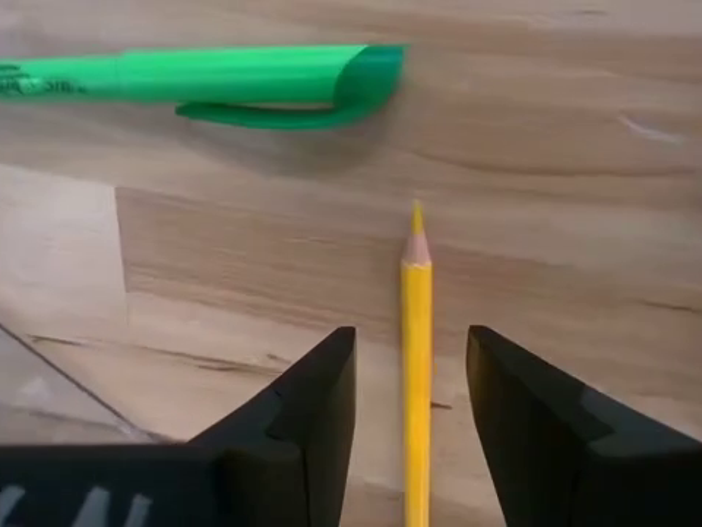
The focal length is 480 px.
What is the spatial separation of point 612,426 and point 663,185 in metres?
0.071

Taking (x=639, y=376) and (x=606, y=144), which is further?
(x=639, y=376)

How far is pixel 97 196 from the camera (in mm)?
137

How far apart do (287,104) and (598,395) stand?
87 millimetres

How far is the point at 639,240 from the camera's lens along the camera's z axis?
0.112 metres

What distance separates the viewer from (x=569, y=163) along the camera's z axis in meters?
0.108

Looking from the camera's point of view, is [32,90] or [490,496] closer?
[32,90]

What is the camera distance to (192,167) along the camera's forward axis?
5.01 inches

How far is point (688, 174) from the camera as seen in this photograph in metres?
0.104

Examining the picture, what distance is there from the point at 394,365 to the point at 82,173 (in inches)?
4.06

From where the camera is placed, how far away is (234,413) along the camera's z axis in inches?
2.63

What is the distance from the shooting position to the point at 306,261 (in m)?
0.132

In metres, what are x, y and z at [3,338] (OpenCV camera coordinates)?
(-0.120, 0.026, 0.168)

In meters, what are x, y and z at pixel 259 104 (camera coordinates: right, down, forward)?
(-0.021, -0.037, 0.112)

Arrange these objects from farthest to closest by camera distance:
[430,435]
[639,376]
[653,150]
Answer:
[430,435] → [639,376] → [653,150]

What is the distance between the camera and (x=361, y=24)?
0.344ft

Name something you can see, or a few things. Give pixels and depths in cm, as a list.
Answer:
- yellow pencil [416,368]: 13.4 cm
- green pen [161,76]: 10.9 cm
